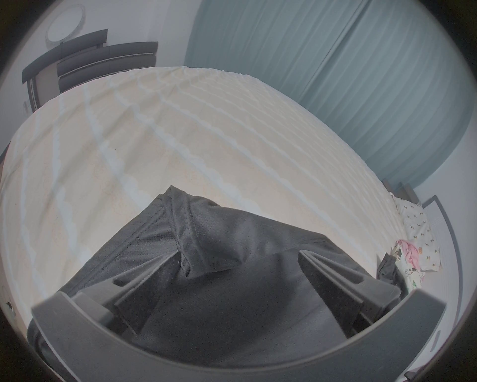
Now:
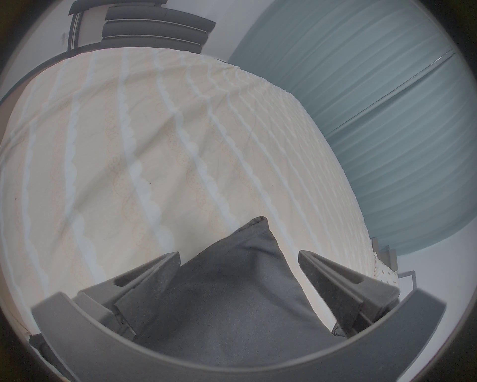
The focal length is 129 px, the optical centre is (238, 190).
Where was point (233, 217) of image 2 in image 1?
[196, 157]
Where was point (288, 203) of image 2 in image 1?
[260, 143]
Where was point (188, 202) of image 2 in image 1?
[149, 153]
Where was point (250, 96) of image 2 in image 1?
[201, 82]
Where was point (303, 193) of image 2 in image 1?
[277, 136]
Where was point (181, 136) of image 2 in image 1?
[139, 117]
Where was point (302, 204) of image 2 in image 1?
[278, 144]
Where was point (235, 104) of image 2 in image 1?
[186, 90]
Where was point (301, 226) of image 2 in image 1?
[284, 160]
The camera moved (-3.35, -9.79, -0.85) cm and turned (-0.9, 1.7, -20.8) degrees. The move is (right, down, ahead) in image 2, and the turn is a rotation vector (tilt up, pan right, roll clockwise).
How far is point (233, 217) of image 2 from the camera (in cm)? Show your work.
Same point in image 1: (196, 157)
Lens distortion: small
Without the rotation = (196, 157) rotated by (0.9, -1.7, 20.8) degrees = (207, 141)
Shift in y = 141 - 217 = -76 px
Pixels from centre = 141 - 190 = -49 px
Depth = (focal length * move down - pixels from centre * move ahead) / shift = (129 * (-9.79) - (-49) * (-0.85)) / (-76) = (-1262.91 - 41.65) / (-76) = -1304.56 / (-76) = 17.2 cm
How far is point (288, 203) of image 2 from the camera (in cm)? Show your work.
Same point in image 1: (260, 143)
Lens distortion: small
Without the rotation = (260, 143) rotated by (0.9, -1.7, 20.8) degrees = (272, 151)
Shift in y = 151 - 203 = -52 px
Pixels from centre = 151 - 190 = -39 px
Depth = (focal length * move down - pixels from centre * move ahead) / shift = (129 * (-9.79) - (-39) * (-0.85)) / (-52) = (-1262.91 - 33.15) / (-52) = -1296.06 / (-52) = 24.9 cm
